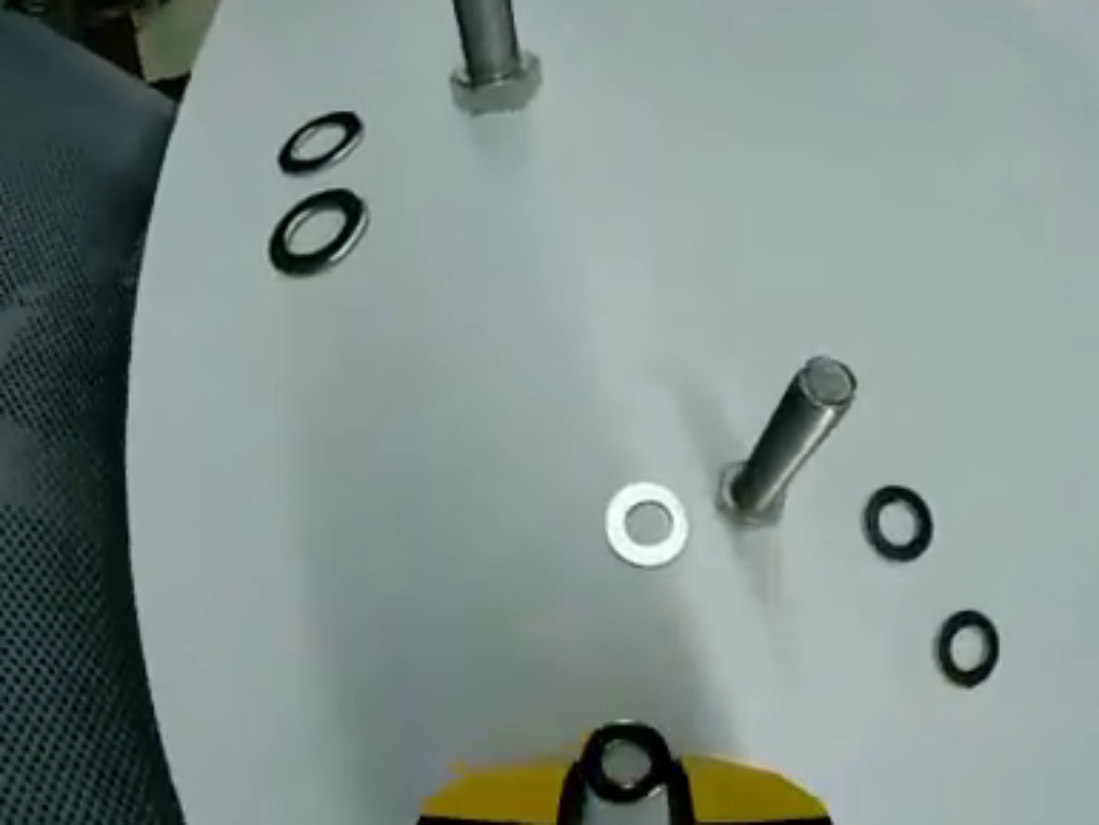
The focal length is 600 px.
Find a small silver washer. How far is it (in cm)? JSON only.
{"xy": [643, 555], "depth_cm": 13.9}
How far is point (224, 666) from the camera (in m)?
0.13
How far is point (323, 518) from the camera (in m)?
0.14
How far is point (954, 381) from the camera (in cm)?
15.1
